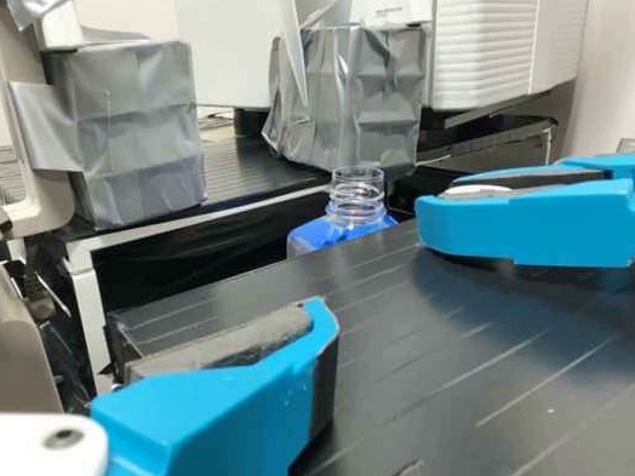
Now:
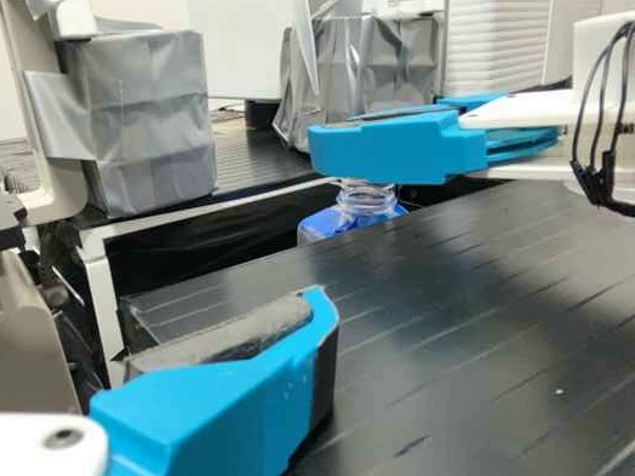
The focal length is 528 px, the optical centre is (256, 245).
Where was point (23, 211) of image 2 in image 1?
[8, 223]
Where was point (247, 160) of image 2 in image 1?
[237, 169]
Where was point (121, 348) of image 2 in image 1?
[108, 362]
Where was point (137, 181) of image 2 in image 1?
[125, 192]
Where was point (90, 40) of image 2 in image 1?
[76, 51]
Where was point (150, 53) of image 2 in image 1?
[138, 64]
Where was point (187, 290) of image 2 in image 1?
[175, 305]
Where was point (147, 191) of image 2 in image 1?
[135, 202]
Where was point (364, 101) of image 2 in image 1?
[353, 111]
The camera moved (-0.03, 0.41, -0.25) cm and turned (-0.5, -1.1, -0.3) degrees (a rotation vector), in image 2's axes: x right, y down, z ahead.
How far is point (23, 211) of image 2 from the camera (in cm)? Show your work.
In image 1: (8, 223)
Lens distortion: small
Without the rotation = (8, 223) rotated by (0.5, 1.1, 0.3) degrees = (20, 217)
Parallax in y = 217 - 211 = 6 px, too small to triangulate
Depth by eye ≈ 33.0 cm
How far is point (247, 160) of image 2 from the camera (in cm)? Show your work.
In image 1: (237, 169)
Lens distortion: small
Without the rotation = (237, 169) rotated by (0.5, 1.1, 0.3) degrees = (248, 164)
Parallax in y = 164 - 160 = 4 px, too small to triangulate
Depth by eye ≈ 49.8 cm
